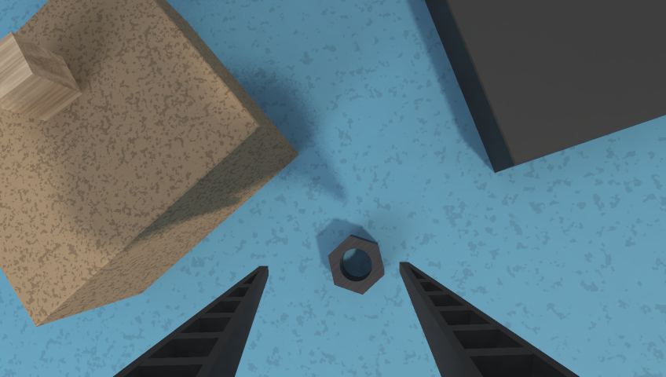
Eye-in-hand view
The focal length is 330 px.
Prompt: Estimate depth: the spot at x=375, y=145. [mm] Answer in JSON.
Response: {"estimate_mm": 229}

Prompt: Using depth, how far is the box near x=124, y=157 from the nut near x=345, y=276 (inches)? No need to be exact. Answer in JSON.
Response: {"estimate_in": 6}

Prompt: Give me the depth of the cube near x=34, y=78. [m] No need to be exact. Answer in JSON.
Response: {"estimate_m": 0.16}

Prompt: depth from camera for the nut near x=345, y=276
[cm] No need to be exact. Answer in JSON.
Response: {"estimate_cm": 21}

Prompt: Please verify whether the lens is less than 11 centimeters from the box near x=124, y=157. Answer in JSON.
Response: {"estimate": false}

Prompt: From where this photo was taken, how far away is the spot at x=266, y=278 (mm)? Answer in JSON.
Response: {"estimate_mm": 160}

